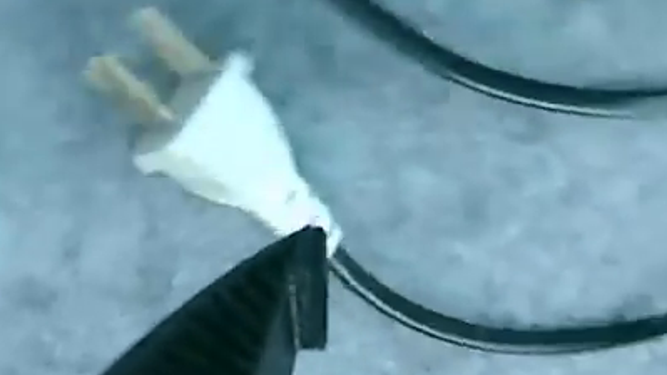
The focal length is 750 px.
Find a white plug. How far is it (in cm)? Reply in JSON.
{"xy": [219, 139], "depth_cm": 13.0}
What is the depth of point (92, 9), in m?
0.128
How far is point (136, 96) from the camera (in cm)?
13.2
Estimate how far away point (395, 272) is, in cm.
15.8
